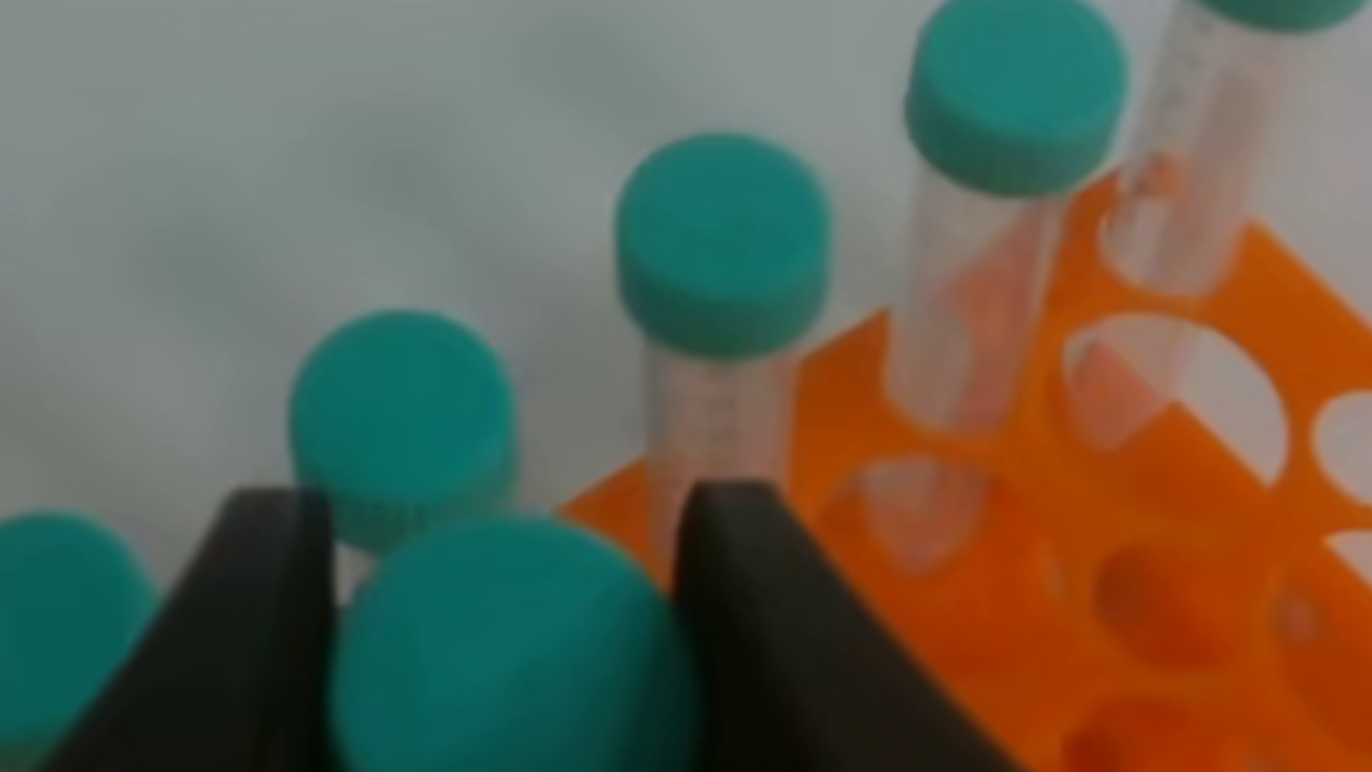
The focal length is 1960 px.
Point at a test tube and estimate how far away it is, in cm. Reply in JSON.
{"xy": [510, 699], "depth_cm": 10.4}
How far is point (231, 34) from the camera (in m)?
0.400
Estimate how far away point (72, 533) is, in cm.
19.0
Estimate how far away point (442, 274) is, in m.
0.360
